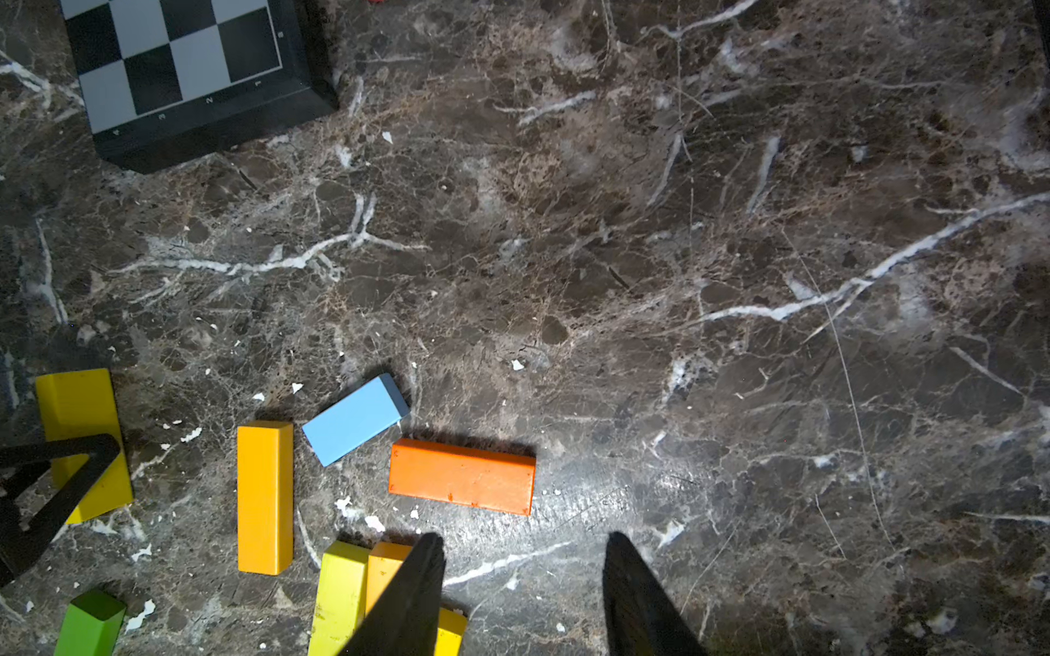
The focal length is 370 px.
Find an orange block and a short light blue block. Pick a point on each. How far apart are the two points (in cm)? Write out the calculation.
Orange block: pixel (468, 476), depth ≈ 22.0 cm
Short light blue block: pixel (373, 408), depth ≈ 22.4 cm
Offset in the image plane ≈ 6.9 cm
Depth offset = 22.4 - 22.0 = 0.4 cm
Total distance = sqrt(offset in the image plane^2 + depth offset^2) = sqrt(6.9^2 + 0.4^2) = 6.9 cm
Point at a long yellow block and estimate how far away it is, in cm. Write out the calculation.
Position in the image: (264, 438)
Edges: (265, 421), (265, 573)
Apparent size = 573 - 421 = 152 px
Actual size ≈ 9.3 cm
Distance = focal length * actual size / apparent size = 370 * 9.3 / 152 = 22.6 cm
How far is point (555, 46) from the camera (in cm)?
21.7
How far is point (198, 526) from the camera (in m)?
0.255
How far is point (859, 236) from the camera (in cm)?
20.5
